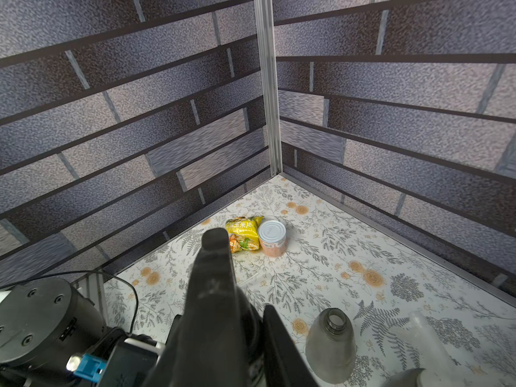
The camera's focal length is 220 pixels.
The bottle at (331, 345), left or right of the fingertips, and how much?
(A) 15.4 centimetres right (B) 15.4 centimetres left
(A)
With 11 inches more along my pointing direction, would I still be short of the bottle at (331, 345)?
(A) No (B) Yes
(A)
